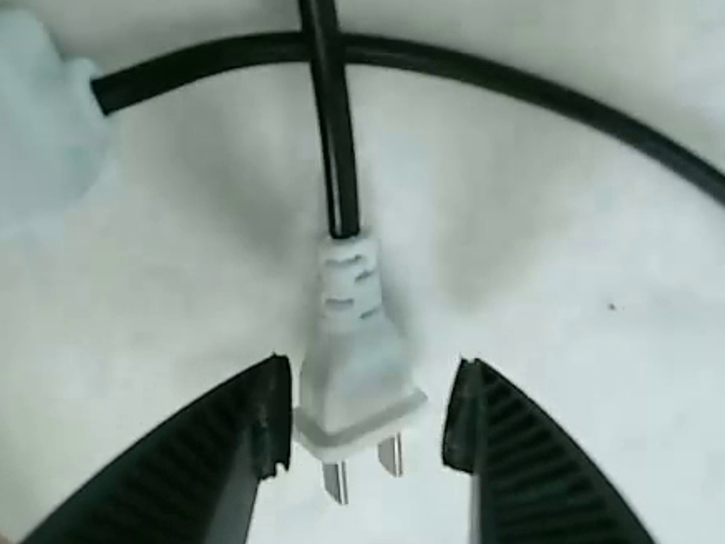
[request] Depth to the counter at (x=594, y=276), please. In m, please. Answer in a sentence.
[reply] Seen from the camera, the counter at (x=594, y=276) lies at a depth of 0.129 m.
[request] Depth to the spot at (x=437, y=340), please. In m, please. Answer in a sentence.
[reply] Seen from the camera, the spot at (x=437, y=340) lies at a depth of 0.141 m.
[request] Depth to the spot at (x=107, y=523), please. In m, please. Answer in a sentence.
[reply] Seen from the camera, the spot at (x=107, y=523) lies at a depth of 0.092 m.
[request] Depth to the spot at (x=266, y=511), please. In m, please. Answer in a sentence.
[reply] Seen from the camera, the spot at (x=266, y=511) lies at a depth of 0.171 m.
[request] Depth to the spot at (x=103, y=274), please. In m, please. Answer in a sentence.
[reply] Seen from the camera, the spot at (x=103, y=274) lies at a depth of 0.137 m.
